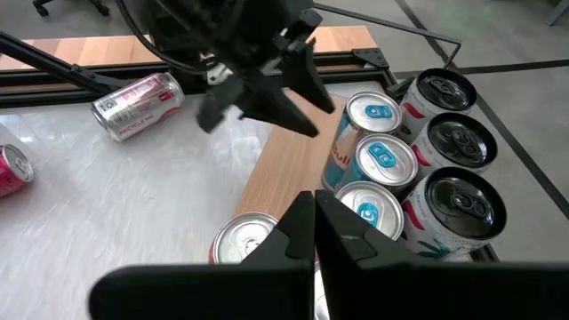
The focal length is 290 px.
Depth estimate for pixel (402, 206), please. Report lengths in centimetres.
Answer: About 22.2 centimetres.
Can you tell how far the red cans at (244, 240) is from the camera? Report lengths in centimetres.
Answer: It's about 20.2 centimetres away.
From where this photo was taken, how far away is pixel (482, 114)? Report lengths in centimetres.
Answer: Approximately 166.3 centimetres.
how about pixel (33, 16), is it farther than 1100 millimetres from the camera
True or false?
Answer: true
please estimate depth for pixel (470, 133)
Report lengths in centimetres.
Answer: About 22.9 centimetres from the camera.
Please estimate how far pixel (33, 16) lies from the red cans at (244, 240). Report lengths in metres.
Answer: About 2.580 metres.
